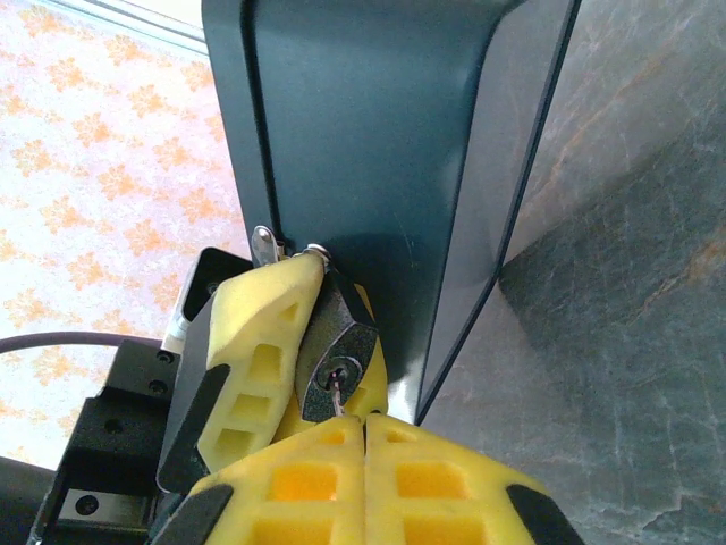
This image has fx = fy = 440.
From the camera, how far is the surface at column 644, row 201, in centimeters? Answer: Looks like 17.3 cm.
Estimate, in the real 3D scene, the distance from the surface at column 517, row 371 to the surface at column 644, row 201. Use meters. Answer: I get 0.101 m.
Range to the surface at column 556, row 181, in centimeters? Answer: The depth is 23.8 cm.
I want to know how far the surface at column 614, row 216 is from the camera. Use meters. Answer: Close to 0.188 m.
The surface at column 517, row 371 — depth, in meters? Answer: Maybe 0.226 m.
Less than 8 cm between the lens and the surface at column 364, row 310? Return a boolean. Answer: False
